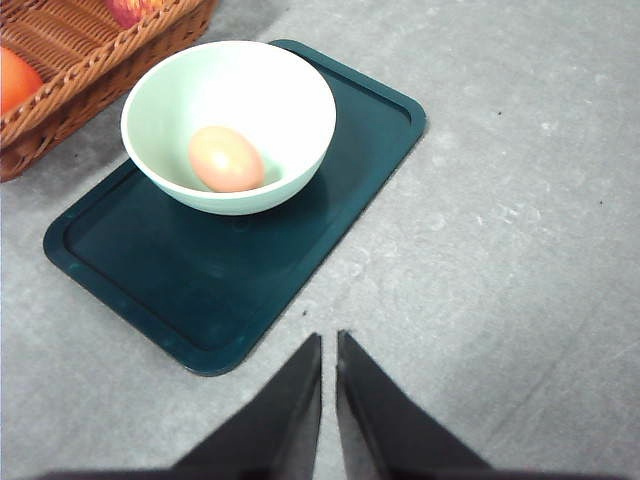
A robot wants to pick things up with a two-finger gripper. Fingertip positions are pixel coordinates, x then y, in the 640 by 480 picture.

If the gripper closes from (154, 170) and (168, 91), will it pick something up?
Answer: No

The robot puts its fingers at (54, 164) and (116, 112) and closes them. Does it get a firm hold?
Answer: No

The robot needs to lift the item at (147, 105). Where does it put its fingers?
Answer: [[241, 142], [345, 125]]

